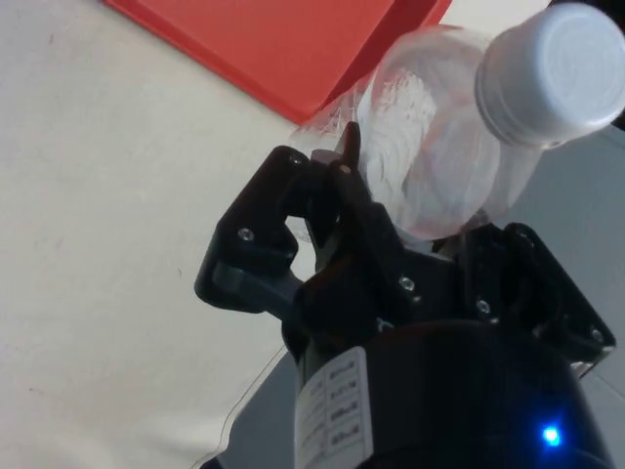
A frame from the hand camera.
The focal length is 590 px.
(1) Find the depth of the point at column 141, row 339.
Solution: around 23 in
(2) If I drew a straight line from the point at column 141, row 339 to the point at column 110, row 120, how long would it be?
Solution: around 10 in
(3) Which is closer to the camera if you compare the point at column 110, row 120 and the point at column 421, row 26?
Solution: the point at column 110, row 120
